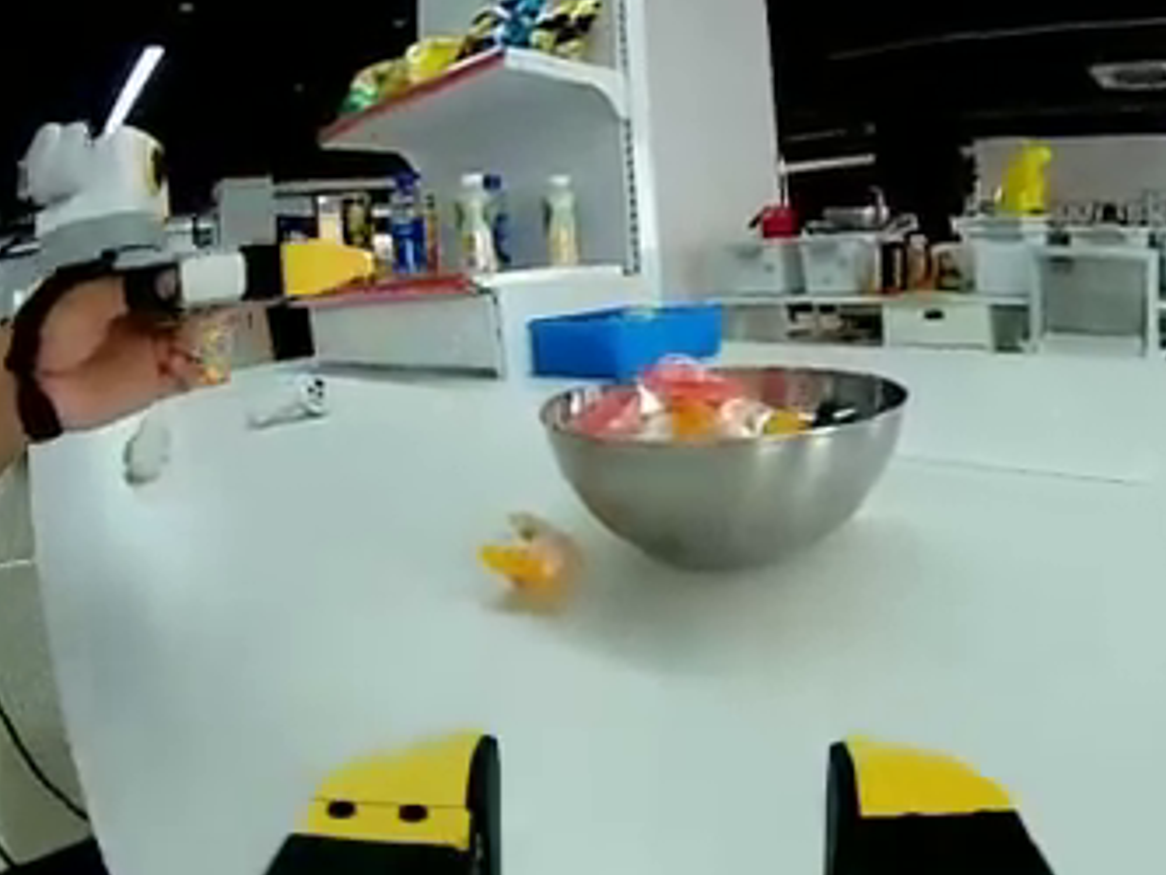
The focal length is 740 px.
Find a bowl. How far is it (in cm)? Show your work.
Pixel: (726, 505)
Opposite edges: (561, 469), (884, 469)
Span in pixels = 884 - 561 = 323 px
Actual span ≈ 15.6 cm
Depth = focal length * actual span / span in pixels = 740 * 15.6 / 323 = 35.7 cm
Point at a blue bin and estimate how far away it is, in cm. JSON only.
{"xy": [611, 341], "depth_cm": 105.9}
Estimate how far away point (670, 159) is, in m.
3.169
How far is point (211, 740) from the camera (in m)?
0.227
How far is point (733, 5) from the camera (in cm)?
345.8
